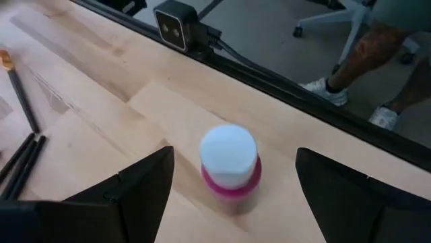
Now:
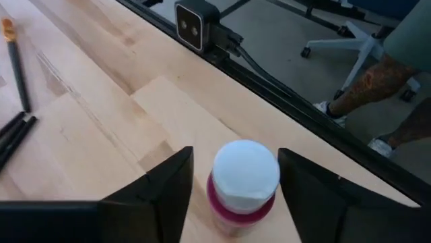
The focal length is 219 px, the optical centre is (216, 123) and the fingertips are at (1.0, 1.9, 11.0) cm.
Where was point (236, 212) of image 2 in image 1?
[229, 188]
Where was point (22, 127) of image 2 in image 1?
[34, 147]
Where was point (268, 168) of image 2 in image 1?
[246, 145]
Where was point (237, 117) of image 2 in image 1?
[228, 107]
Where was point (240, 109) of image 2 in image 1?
[230, 99]
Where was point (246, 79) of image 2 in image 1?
[232, 70]
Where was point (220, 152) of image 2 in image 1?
[204, 140]
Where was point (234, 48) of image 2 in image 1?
[215, 43]
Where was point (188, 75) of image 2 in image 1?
[177, 75]
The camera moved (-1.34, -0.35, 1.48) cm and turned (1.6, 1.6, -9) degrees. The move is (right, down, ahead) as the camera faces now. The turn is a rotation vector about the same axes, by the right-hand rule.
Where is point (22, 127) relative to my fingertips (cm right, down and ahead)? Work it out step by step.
Match in image 1: (34, 147)
Lens distortion: small
Without the rotation = (34, 147) rotated by (-1.6, -1.6, 9) degrees = (21, 124)
Shift in y = 124 - 127 = -3 px, too small to triangulate
Estimated depth ≈ 21.4 cm
Right of the camera ≈ -19.3 cm
Down from the camera ≈ 0.5 cm
Offset = (right, down, depth) - fingertips = (-19.3, 0.5, 21.4) - (1.0, 1.9, 11.0) = (-20.3, -1.4, 10.4) cm
Between the fingers? no
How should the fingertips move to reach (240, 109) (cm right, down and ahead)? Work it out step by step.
Match in image 1: (230, 99)
Lens distortion: small
Without the rotation = (230, 99) rotated by (-1.6, -1.6, 9) degrees = (227, 107)
Shift in x = 227 - 240 = -13 px
Pixels from centre = 227 - 216 = 11 px
Depth = (focal length · move right - pixels from centre · move ahead) / shift = (219 · (-1.34) - 11 · 1.48) / (-13) = (-293.46 - 16.28) / (-13) = -309.74 / (-13) = 23.8 cm
Right of the camera = (x - centre x) · depth / focal length = (240 - 216) · 23.8 / 219 = 2.6 cm
Down from the camera = (y - centre y) · depth / focal length = (109 - 123) · 23.8 / 219 = -1.5 cm
Offset = (right, down, depth) - fingertips = (2.6, -1.5, 23.8) - (1.0, 1.9, 11.0) = (1.6, -3.4, 12.8) cm
Between the fingers? no
